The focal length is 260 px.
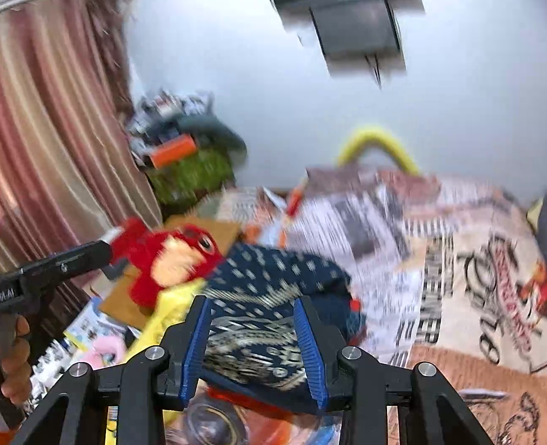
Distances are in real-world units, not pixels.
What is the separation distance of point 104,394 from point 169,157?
1.536 m

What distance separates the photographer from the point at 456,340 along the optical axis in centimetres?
30.9

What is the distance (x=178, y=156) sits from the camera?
1.442 m

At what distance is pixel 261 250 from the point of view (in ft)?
1.400

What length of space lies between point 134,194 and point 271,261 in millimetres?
1593

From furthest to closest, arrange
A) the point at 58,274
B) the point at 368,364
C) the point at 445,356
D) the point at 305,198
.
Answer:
the point at 305,198
the point at 445,356
the point at 58,274
the point at 368,364

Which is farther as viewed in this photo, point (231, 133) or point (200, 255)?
point (231, 133)

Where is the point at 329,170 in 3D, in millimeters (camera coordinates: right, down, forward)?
(165, -152, 740)

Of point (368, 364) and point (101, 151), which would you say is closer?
point (368, 364)

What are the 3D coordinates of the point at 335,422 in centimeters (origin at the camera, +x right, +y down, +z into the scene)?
(9.8, 28.4, 28.5)

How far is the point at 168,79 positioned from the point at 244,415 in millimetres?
2050

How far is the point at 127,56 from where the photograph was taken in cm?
155.6

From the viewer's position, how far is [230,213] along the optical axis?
3.608 feet

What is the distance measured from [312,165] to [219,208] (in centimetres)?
73.3

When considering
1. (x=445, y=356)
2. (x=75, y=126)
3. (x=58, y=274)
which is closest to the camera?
(x=58, y=274)

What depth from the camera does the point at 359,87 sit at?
1.182m

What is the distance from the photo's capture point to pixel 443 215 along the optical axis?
556mm

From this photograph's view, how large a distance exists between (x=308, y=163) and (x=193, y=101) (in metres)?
0.858

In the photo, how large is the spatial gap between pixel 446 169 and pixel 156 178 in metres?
1.798

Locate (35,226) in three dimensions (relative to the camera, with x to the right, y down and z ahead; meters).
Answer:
(-1.362, -0.004, 1.029)

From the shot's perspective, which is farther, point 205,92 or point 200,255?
point 205,92

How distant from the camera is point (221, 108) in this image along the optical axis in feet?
5.378

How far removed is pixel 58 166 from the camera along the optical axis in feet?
3.848
